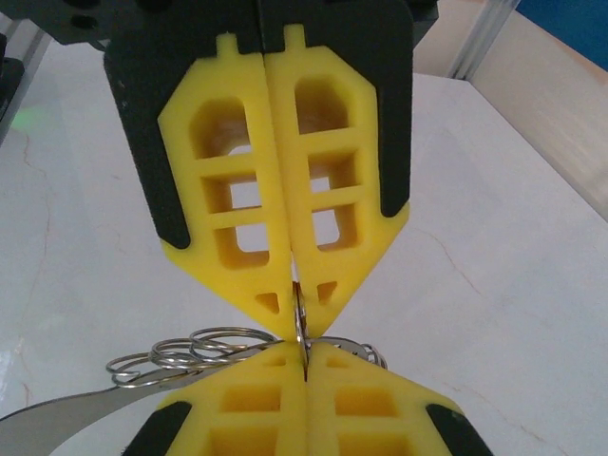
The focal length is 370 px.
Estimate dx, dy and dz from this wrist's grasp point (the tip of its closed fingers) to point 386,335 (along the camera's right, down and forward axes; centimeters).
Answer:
(6.5, 5.2, 20.1)

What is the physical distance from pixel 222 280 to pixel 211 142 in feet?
0.095

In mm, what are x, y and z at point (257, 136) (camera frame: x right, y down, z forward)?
(-8, -16, 67)

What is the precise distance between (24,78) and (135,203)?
22.5 centimetres

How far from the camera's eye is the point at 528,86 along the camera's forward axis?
2.120 feet

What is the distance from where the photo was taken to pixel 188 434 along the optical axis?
0.181 ft

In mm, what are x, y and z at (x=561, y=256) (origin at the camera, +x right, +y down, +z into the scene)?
(299, 32, 425)

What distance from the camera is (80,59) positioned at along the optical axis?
0.450m

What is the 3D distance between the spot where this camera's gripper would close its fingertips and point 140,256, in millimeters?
232

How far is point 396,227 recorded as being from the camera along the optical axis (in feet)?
0.254

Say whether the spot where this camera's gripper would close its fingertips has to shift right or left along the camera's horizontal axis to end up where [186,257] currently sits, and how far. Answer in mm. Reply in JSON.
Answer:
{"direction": "left", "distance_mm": 25}

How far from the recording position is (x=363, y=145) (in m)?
0.070

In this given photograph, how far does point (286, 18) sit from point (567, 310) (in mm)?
421

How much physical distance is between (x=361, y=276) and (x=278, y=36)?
0.163ft

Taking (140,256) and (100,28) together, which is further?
(140,256)

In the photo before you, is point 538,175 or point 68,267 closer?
point 68,267

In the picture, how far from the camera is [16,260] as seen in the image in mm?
262

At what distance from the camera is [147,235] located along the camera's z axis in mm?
304

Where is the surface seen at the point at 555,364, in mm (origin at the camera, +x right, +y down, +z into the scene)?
(217, 117, 317)

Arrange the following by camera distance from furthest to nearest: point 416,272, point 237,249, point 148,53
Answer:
point 416,272 > point 237,249 > point 148,53

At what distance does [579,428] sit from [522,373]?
0.164 ft

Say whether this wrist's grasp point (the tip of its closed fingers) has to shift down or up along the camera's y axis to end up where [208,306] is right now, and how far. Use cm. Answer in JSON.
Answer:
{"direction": "down", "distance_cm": 2.4}

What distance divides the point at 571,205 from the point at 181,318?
1.721ft

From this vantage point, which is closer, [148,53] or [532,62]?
[148,53]

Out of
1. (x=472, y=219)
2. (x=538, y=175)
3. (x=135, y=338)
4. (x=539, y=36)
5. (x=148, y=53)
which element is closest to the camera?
(x=148, y=53)

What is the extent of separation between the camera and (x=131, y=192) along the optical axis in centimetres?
33.0

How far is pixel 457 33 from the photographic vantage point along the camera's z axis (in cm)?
72.5
